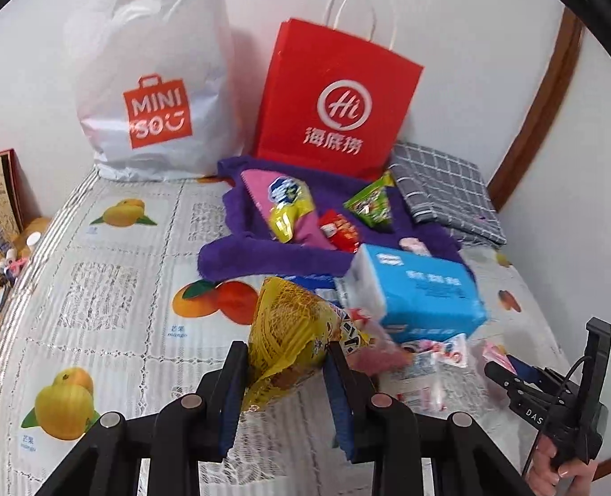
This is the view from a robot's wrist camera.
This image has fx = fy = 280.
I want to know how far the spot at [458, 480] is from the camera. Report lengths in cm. 4.1
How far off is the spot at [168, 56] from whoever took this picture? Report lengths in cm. 23.9
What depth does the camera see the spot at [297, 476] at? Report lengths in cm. 14.1
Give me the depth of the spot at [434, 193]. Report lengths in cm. 48.6
